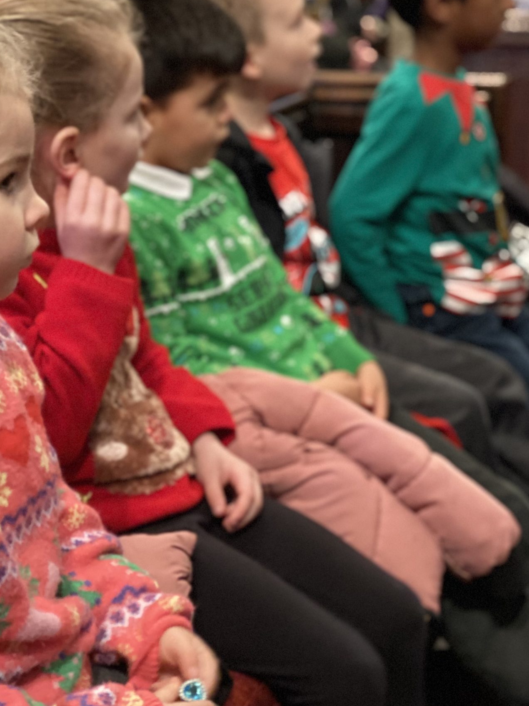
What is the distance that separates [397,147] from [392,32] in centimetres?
467

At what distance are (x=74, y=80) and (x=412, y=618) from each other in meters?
0.85

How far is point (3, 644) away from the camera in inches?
45.4

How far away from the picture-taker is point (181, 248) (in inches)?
74.9

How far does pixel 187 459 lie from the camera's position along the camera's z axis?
168 cm

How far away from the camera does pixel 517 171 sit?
479 cm

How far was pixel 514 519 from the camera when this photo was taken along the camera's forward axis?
6.49 feet

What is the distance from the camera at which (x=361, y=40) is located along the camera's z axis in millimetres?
6241

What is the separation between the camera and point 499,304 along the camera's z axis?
2.72m

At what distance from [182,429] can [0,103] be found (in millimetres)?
697

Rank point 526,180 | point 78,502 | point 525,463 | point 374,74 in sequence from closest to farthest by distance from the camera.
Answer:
point 78,502 < point 525,463 < point 374,74 < point 526,180

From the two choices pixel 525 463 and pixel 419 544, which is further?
pixel 525 463

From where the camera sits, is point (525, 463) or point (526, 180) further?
point (526, 180)

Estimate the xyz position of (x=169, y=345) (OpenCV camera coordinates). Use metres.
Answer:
(-0.15, -0.01, 1.91)

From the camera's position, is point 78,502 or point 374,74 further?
point 374,74

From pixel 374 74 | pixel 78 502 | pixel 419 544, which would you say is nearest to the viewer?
pixel 78 502

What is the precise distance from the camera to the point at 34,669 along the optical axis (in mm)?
1204

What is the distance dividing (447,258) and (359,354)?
0.51 metres

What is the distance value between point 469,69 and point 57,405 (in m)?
3.67

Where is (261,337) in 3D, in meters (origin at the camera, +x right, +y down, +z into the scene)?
(0.00, -0.03, 2.03)

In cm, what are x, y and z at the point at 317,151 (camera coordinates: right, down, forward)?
(12, -43, 269)

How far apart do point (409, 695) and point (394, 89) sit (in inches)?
53.2

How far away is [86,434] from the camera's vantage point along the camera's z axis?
4.93 ft
